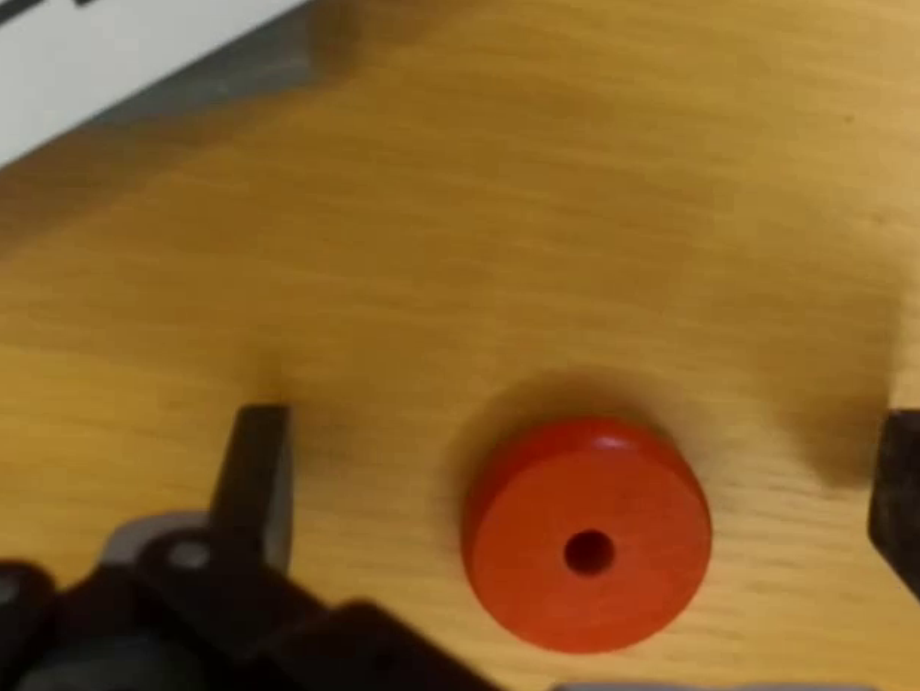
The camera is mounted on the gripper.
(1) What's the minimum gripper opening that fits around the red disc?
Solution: It's about 36 mm across.
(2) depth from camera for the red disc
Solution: 159 mm or so.
